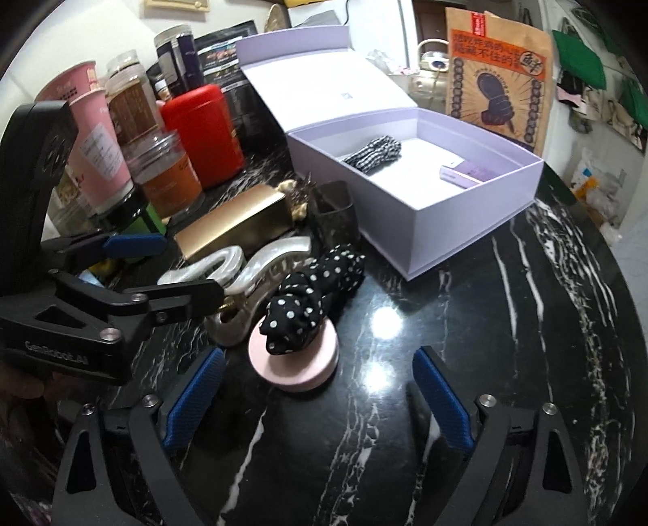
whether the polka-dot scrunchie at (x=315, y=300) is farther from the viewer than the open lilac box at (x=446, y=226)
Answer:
No
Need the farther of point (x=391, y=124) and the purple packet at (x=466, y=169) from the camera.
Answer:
point (x=391, y=124)
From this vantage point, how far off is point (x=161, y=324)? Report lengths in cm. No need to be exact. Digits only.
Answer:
9
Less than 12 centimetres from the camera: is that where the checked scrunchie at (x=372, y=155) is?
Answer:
No
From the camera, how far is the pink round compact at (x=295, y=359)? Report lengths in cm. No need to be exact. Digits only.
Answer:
13
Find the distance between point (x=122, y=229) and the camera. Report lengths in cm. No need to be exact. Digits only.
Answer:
21
